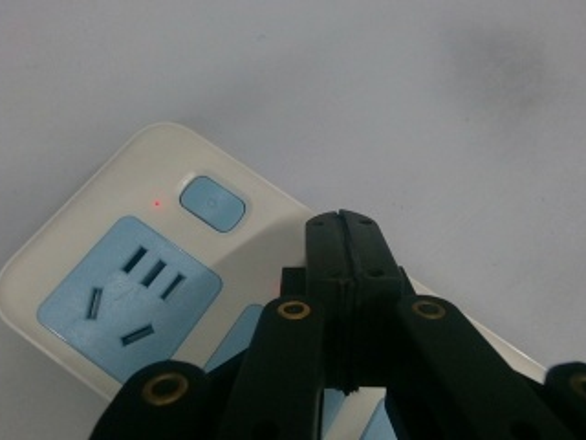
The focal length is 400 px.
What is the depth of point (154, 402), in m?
0.05
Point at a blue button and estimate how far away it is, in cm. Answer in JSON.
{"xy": [209, 200], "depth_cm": 11.3}
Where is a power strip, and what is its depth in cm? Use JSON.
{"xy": [136, 286], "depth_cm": 10.2}
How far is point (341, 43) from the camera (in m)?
0.18
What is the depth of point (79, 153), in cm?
14.3
